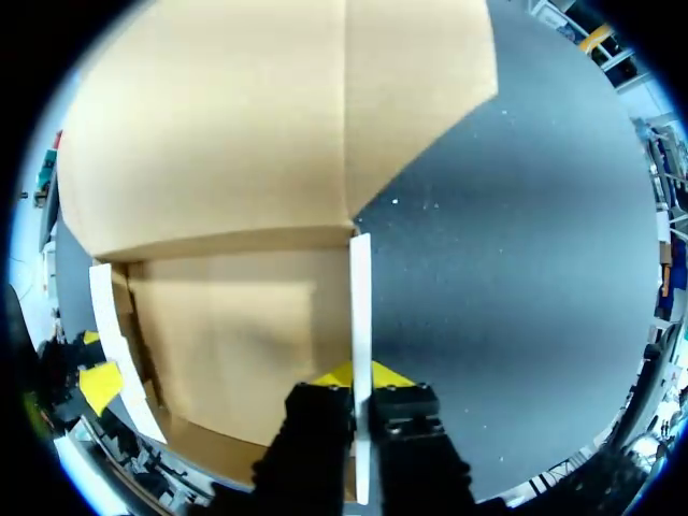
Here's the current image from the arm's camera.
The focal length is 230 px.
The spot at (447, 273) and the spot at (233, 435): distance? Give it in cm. Straight line: 18.0 cm.
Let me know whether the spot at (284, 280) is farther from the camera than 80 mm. yes
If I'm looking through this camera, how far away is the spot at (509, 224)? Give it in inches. Around 4.0 in.
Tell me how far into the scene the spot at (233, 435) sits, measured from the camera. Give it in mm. 115 mm.
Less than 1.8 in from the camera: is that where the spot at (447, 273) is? no
